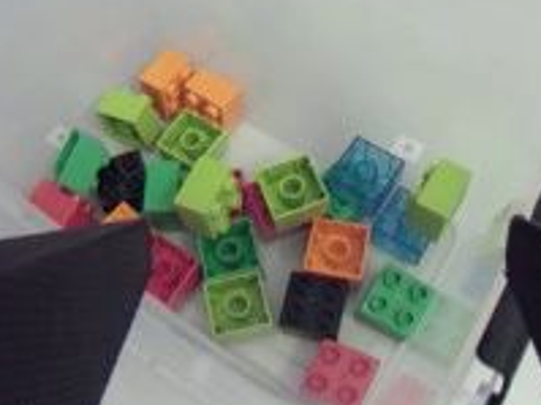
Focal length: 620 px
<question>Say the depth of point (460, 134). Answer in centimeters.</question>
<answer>29.4 centimeters.</answer>
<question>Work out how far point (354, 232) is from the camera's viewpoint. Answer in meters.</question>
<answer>0.339 meters.</answer>
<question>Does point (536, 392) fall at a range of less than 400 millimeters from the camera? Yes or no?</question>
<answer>Yes.</answer>
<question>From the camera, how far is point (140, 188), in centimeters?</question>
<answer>35.6 centimeters.</answer>
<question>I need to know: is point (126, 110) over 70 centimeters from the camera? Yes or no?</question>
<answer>No.</answer>
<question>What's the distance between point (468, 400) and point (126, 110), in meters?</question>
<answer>0.282 meters.</answer>
